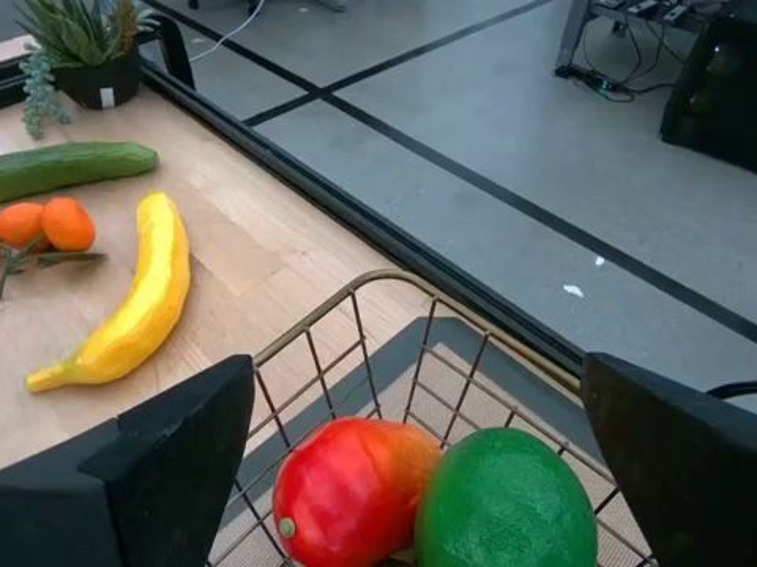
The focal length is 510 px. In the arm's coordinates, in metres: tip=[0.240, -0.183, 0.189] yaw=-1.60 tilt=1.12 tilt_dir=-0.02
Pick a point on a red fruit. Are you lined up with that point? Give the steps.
Red fruit: at (357, 471)
Where the gripper would land if it went straight down: (397, 546)
Error right in the image ≈ -0.016 m
Error up in the image ≈ 0.025 m
Image right, in the arm's axes = (cos(yaw), sin(yaw)) = (cos(-1.60), sin(-1.60)) = (-0.029, -1.000)
Image up, in the arm's axes = (-sin(yaw), cos(yaw)) = (1.000, -0.029)
Move = error right × image right + error up × image up = -0.016 × (-0.029, -1.000) + 0.025 × (1.000, -0.029) = (0.025, 0.015) m
Goal = tip + move = (0.240, -0.183) + (0.025, 0.015) = (0.265, -0.168) m
Distance to move = √(0.025² + 0.015²) = 0.029 m
Lined up (within 0.02 m)? 0.029 ≥ 0.02, so no
